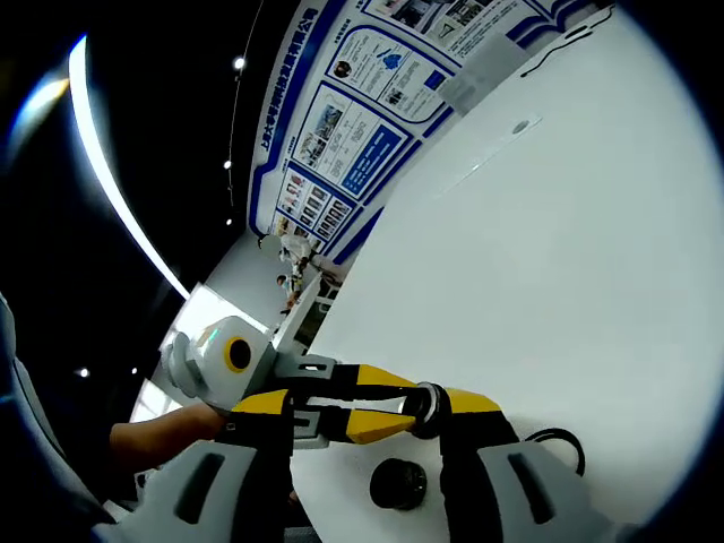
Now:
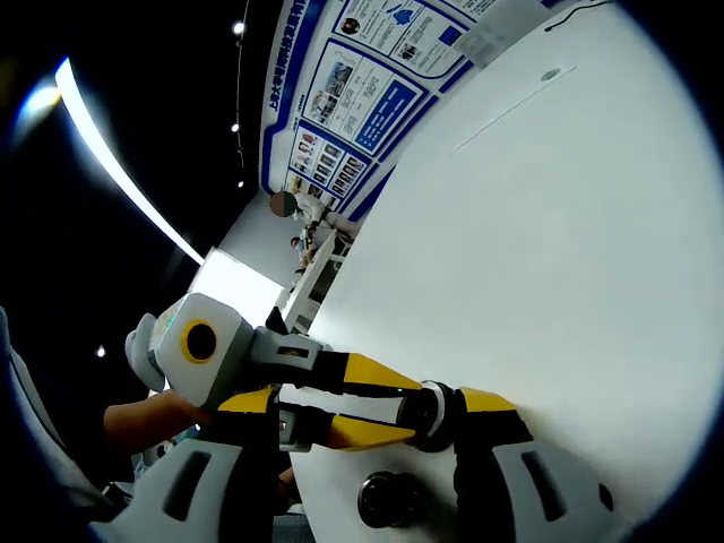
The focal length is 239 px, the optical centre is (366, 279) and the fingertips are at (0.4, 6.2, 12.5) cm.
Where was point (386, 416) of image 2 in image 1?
[392, 409]
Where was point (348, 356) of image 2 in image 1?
[359, 367]
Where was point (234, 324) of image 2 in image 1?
[264, 342]
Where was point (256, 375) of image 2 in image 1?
[279, 387]
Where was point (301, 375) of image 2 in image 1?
[320, 382]
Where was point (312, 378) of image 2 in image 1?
[330, 385]
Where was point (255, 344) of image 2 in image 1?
[278, 363]
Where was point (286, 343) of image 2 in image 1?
[305, 361]
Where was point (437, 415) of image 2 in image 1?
[430, 407]
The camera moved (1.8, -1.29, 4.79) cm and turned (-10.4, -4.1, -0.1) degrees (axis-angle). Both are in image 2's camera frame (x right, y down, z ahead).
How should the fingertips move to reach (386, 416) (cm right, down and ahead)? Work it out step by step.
In image 1: (392, 409)
Lens distortion: too large to triangulate
Estimated depth ≈ 17.1 cm
Right of the camera ≈ 1.6 cm
Down from the camera ≈ 11.1 cm
From the fingertips = (right, down, depth) - fingertips = (1.6, 11.1, 17.1) - (0.4, 6.2, 12.5) = (1.2, 4.9, 4.6) cm
Is that point where the fingertips would close? no
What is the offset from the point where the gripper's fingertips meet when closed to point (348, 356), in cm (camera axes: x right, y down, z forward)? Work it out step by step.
In image 1: (359, 367)
Lens distortion: small
Without the rotation = (359, 367) rotated by (10.4, 4.1, 0.1) degrees = (376, 320)
Parallax in y = 320 - 356 = -36 px
Pixels from centre = 320 - 279 = 41 px
Depth = (focal length · move down - pixels from centre · move ahead) / parallax = (239 · (-1.29) - 41 · 4.79) / (-36) = (-308.31 - 196.39) / (-36) = -504.7 / (-36) = 14.0 cm
Right of the camera ≈ -1.1 cm
Down from the camera ≈ 4.7 cm
From the fingertips = (right, down, depth) - fingertips = (-1.1, 4.7, 14.0) - (0.4, 6.2, 12.5) = (-1.5, -1.5, 1.5) cm
Is that point where the fingertips would close? maybe
